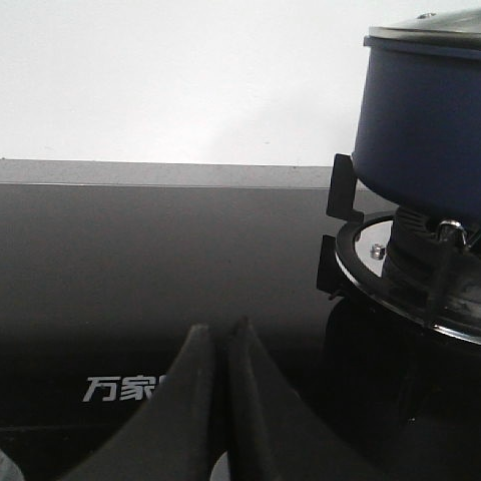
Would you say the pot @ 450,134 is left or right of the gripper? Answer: Should be right.
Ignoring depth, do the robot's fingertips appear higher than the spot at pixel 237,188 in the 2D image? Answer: No.
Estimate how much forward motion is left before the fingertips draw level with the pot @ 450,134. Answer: Something like 0.141 meters.
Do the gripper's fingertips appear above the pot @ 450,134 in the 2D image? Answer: No.
